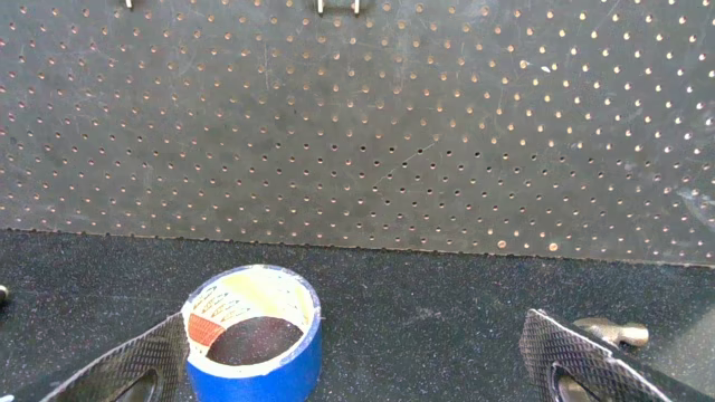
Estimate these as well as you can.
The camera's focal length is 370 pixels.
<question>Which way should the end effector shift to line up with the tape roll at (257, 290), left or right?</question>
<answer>left</answer>
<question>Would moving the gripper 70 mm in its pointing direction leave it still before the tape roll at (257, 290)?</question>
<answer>yes</answer>
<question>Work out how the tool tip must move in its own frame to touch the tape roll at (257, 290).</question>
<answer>left: 77 mm, down: 114 mm, forward: 137 mm</answer>
